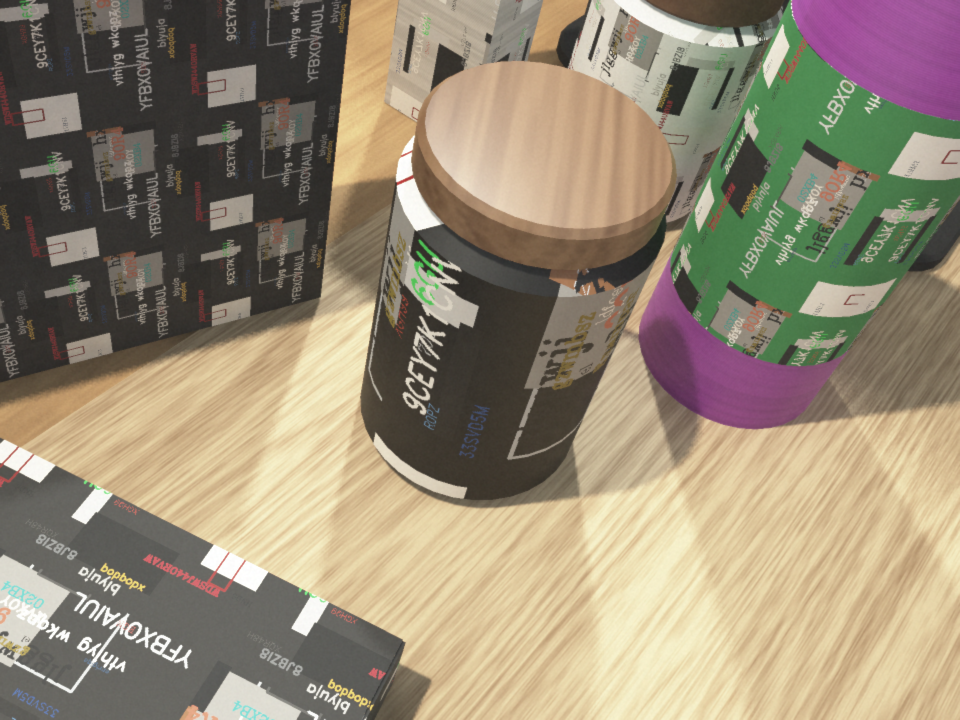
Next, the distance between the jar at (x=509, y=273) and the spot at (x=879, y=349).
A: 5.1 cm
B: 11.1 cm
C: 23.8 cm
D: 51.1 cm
C
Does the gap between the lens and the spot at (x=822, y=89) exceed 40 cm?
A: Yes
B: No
B
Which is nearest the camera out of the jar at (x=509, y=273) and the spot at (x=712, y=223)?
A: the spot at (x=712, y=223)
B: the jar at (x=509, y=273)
B
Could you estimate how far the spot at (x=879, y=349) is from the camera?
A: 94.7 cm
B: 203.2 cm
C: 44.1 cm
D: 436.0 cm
C
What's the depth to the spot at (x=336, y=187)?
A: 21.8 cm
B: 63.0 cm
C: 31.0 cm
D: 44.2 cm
D
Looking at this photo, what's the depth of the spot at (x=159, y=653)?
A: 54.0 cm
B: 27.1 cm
B
